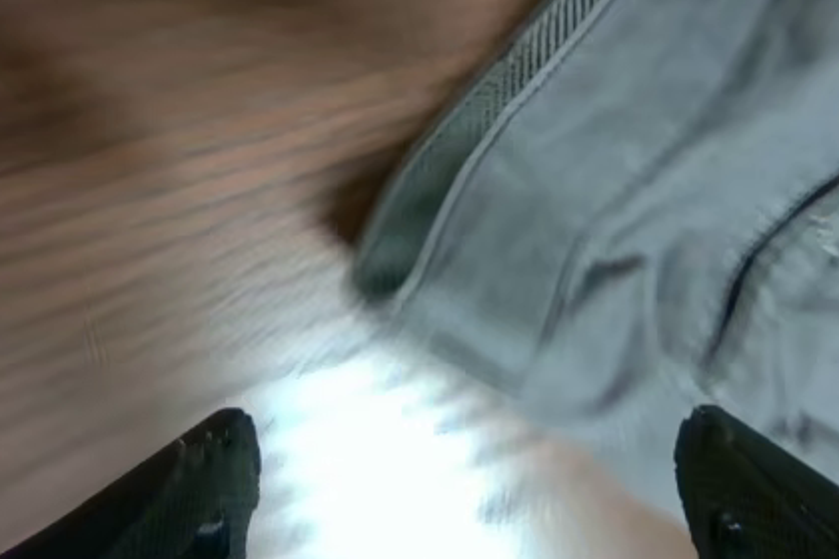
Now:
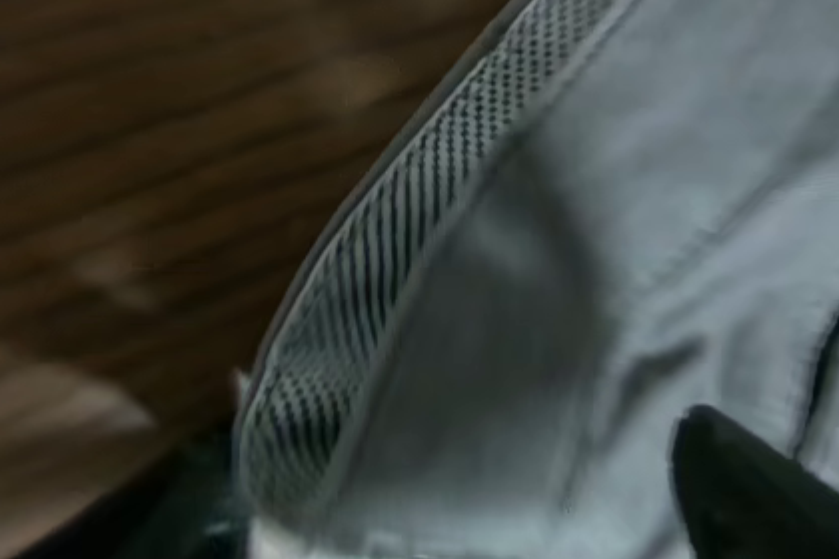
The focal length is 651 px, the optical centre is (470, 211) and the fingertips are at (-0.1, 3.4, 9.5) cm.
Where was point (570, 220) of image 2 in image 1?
[553, 169]
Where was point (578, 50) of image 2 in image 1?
[557, 61]
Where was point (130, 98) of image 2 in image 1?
[301, 73]
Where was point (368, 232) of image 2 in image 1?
[430, 163]
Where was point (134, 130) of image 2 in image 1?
[302, 91]
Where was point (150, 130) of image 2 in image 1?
[310, 92]
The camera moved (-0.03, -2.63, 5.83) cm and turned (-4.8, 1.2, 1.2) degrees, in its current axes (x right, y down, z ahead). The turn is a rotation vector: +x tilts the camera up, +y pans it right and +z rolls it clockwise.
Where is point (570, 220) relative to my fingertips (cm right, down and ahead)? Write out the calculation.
Same point in image 1: (553, 169)
Lens distortion: small
Corrected for the turn = (553, 169) rotated by (4.8, -1.2, -1.2) degrees = (538, 112)
Shift in y = 112 − 220 = -108 px
Pixels from centre = 112 − 211 = -99 px
Depth = (focal length × move down − pixels from centre × move ahead) ÷ shift = (651 × (-2.63) − (-99) × 5.83) ÷ (-108) = (-1712.13 − (-577.17)) ÷ (-108) = -1134.96 ÷ (-108) = 10.5 cm
Right of the camera = (x − centre x) × depth ÷ focal length = (570 − 470) × 10.5 ÷ 651 = 1.6 cm
Down from the camera = (y − centre y) × depth ÷ focal length = (220 − 211) × 10.5 ÷ 651 = 0.1 cm
From the fingertips = (right, down, depth) − fingertips = (1.6, 0.1, 10.5) − (-0.1, 3.4, 9.5) = (1.7, -3.3, 1.0) cm
Between the fingers? no
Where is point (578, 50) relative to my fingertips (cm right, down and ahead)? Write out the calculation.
Same point in image 1: (557, 61)
Lens distortion: small
Corrected for the turn = (557, 61) rotated by (4.8, -1.2, -1.2) degrees = (541, 1)
Shift in y = 1 − 50 = -49 px
Pixels from centre = 1 − 211 = -210 px
Depth = (focal length × move down − pixels from centre × move ahead) ÷ shift = (651 × (-2.63) − (-210) × 5.83) ÷ (-49) = (-1712.13 − (-1224.3)) ÷ (-49) = -487.83 ÷ (-49) = 10.0 cm
Right of the camera = (x − centre x) × depth ÷ focal length = (578 − 470) × 10.0 ÷ 651 = 1.7 cm
Down from the camera = (y − centre y) × depth ÷ focal length = (50 − 211) × 10.0 ÷ 651 = -2.5 cm
From the fingertips = (right, down, depth) − fingertips = (1.7, -2.5, 10.0) − (-0.1, 3.4, 9.5) = (1.8, -5.9, 0.5) cm
Between the fingers? no
